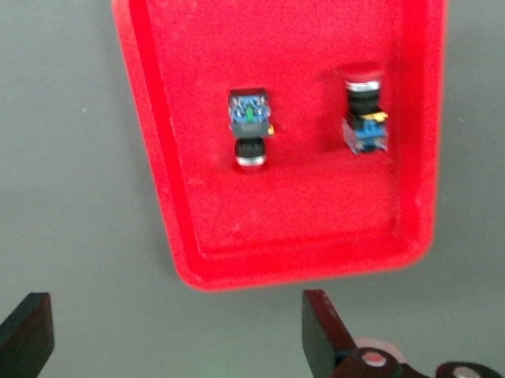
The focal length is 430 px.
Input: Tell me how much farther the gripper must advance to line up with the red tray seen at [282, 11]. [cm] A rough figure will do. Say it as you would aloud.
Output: twenty-two centimetres
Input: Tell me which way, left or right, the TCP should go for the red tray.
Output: right
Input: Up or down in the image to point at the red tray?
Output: up
